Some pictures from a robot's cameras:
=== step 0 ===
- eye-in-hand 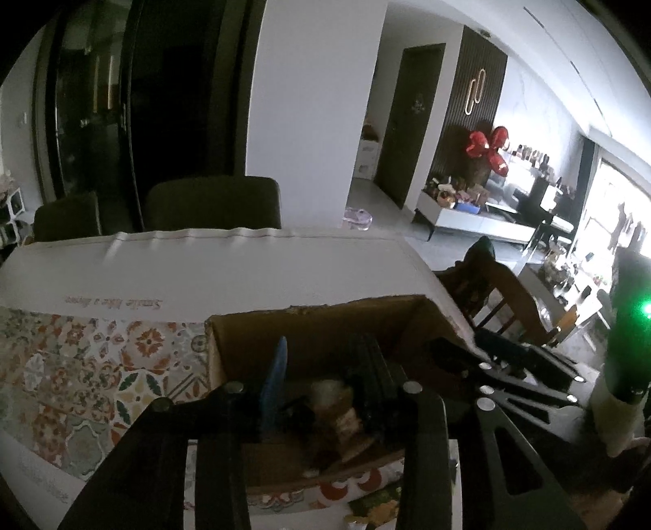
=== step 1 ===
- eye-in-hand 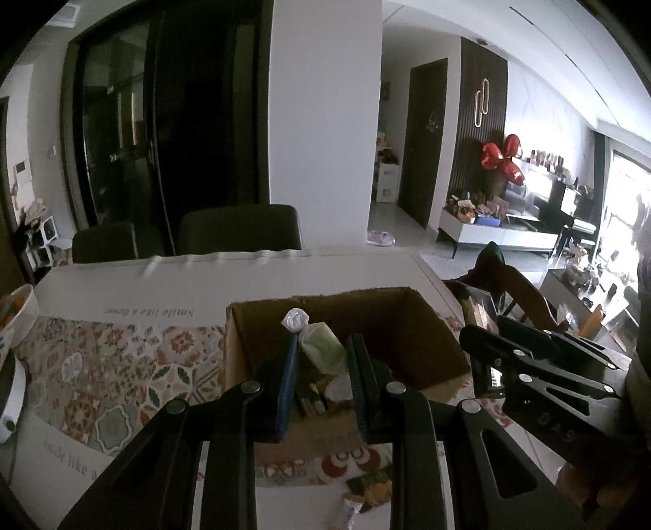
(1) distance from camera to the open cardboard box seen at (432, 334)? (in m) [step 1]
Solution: 0.272 m
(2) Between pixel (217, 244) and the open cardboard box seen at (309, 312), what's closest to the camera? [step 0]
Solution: the open cardboard box seen at (309, 312)
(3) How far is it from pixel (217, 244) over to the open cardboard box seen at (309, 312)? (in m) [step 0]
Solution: 0.394 m
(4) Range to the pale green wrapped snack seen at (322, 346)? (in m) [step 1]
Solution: 0.117 m
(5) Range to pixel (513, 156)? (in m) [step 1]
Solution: 1.852 m
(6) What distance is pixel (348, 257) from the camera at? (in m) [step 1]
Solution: 0.677 m
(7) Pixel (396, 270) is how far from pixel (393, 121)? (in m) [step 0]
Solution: 3.067 m
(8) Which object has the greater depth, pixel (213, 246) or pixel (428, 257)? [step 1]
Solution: pixel (428, 257)
